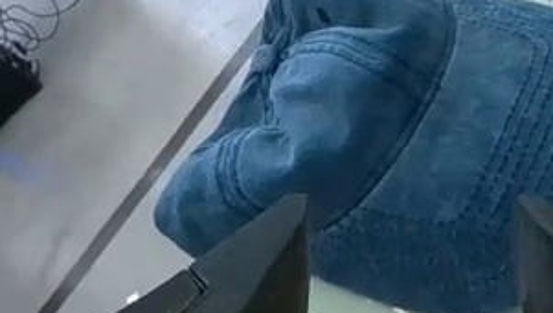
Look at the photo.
Input: What is the depth value of the surface at (164, 0)? (Unit: meters)
Output: 2.52 metres
Input: Let me know the depth of the blue hat at (436, 135). (Unit: meters)
Output: 0.23 metres
Input: Where along the depth axis is the surface at (37, 157), counting from the camera? (Unit: meters)
Output: 2.49 metres
Input: Relative to the camera, is the surface at (50, 284) nearer than the surface at (480, 6)? (yes/no)
Output: no
